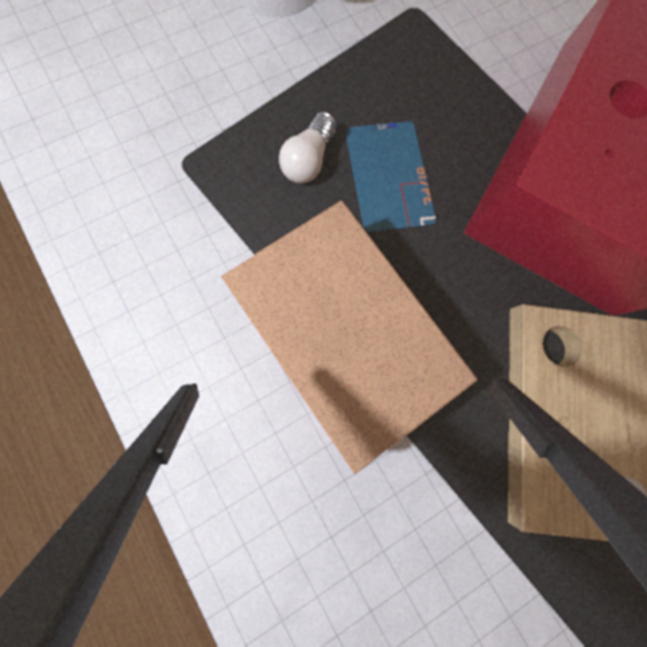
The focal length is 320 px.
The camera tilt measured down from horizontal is 79 degrees.
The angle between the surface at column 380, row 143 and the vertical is 90 degrees.
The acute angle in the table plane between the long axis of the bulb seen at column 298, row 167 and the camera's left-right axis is 59 degrees.
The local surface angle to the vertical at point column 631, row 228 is 90 degrees.
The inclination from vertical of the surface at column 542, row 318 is 90 degrees.
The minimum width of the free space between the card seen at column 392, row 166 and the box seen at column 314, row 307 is 0.9 inches.
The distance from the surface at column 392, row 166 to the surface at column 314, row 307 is 5.7 inches.
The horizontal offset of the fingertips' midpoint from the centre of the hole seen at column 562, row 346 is 6.2 inches.
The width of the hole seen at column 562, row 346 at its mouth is 1.1 inches.
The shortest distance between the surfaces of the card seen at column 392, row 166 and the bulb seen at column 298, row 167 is 0.6 inches.
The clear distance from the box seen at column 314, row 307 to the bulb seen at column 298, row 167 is 1.6 inches.
